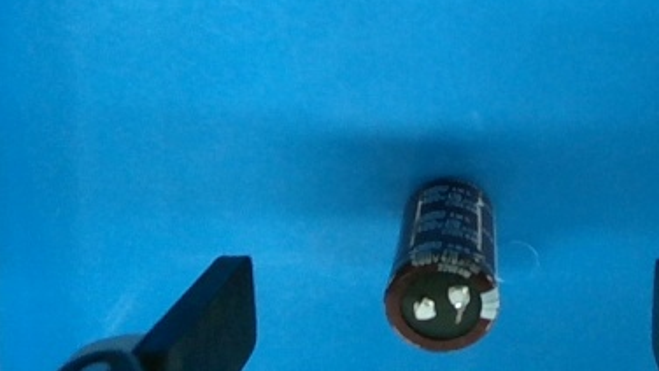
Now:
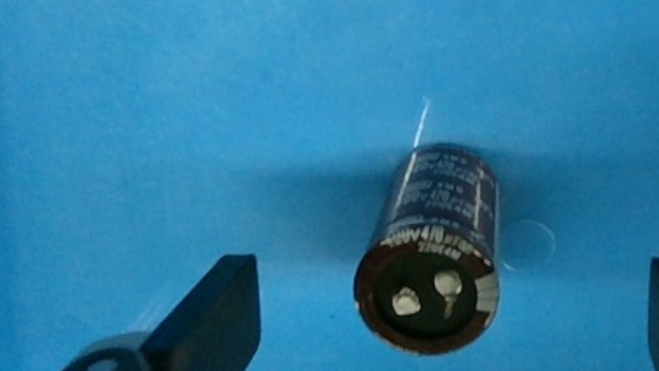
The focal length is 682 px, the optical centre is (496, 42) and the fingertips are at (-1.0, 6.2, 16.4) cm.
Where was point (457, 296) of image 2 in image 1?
[466, 306]
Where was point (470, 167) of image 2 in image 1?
[473, 198]
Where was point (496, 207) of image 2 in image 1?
[494, 231]
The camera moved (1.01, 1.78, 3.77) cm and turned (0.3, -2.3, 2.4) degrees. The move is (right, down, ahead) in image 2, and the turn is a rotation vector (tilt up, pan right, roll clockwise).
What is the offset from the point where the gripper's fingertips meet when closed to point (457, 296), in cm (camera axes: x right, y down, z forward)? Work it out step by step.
Match in image 1: (466, 306)
Lens distortion: small
Without the rotation = (466, 306) rotated by (-0.3, 2.3, -2.4) degrees = (505, 310)
Parallax in x = 505 - 457 = 48 px
Pixels from centre = 505 - 496 = 9 px
Depth = (focal length * move right - pixels from centre * move ahead) / parallax = (682 * 1.01 - 9 * 3.77) / 48 = (688.82 - 33.93) / 48 = 654.89 / 48 = 13.6 cm
Right of the camera = (x - centre x) * depth / focal length = (457 - 496) * 13.6 / 682 = -0.8 cm
Down from the camera = (y - centre y) * depth / focal length = (296 - 42) * 13.6 / 682 = 5.1 cm
From the fingertips = (right, down, depth) - fingertips = (-0.8, 5.1, 13.6) - (-1.0, 6.2, 16.4) = (0.2, -1.1, -2.8) cm
Is that point where the fingertips would close? maybe
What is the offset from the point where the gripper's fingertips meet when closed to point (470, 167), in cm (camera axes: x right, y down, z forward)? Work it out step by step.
Match in image 1: (473, 198)
Lens distortion: small
Without the rotation = (473, 198) rotated by (-0.3, 2.3, -2.4) degrees = (507, 202)
Parallax in x = 507 - 470 = 37 px
Pixels from centre = 507 - 496 = 11 px
Depth = (focal length * move right - pixels from centre * move ahead) / parallax = (682 * 1.01 - 11 * 3.77) / 37 = (688.82 - 41.47) / 37 = 647.35 / 37 = 17.5 cm
Right of the camera = (x - centre x) * depth / focal length = (470 - 496) * 17.5 / 682 = -0.7 cm
Down from the camera = (y - centre y) * depth / focal length = (167 - 42) * 17.5 / 682 = 3.2 cm
From the fingertips = (right, down, depth) - fingertips = (-0.7, 3.2, 17.5) - (-1.0, 6.2, 16.4) = (0.3, -3.0, 1.1) cm
Is that point where the fingertips would close? no
